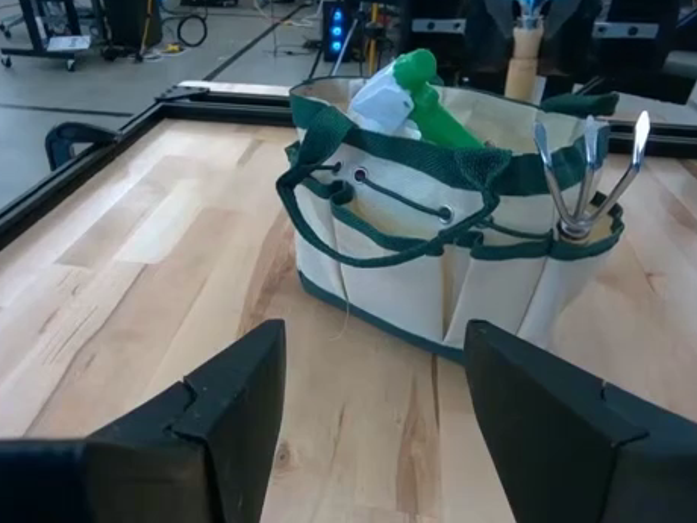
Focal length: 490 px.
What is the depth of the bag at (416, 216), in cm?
25.7
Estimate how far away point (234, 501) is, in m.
0.07
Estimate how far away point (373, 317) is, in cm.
33.6
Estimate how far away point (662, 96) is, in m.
0.77
